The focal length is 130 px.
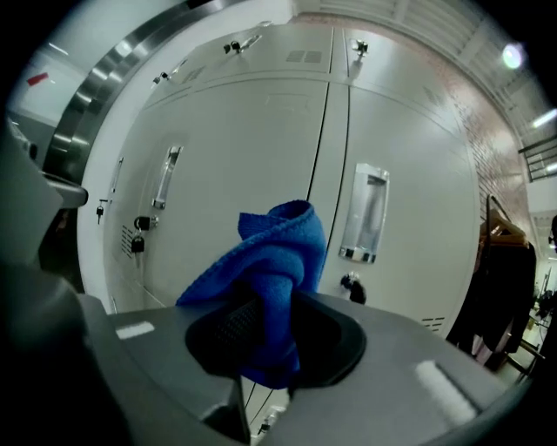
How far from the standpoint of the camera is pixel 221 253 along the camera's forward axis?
0.146 m

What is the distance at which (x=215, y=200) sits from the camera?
0.150m

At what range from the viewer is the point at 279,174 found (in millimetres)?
139

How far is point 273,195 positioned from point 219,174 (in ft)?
0.251

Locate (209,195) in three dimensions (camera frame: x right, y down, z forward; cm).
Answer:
(-8.8, -3.4, 15.2)

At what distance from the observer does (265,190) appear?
0.462 feet

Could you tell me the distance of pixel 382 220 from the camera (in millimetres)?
119

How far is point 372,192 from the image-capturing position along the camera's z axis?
122 mm

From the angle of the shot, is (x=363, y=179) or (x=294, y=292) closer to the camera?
(x=294, y=292)

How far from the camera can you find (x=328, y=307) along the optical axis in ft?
0.217

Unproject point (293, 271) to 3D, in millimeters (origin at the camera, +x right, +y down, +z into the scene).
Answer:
(9, 32, 83)

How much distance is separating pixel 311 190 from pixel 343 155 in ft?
0.185

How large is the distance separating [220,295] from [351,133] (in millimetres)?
205

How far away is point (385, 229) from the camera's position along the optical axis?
4.65 inches

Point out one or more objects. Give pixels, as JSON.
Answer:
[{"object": "cloth", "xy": [277, 253]}]

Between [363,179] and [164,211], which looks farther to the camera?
[164,211]

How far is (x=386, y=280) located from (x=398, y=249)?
0.036 m

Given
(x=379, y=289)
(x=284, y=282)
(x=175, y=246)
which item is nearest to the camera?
(x=284, y=282)
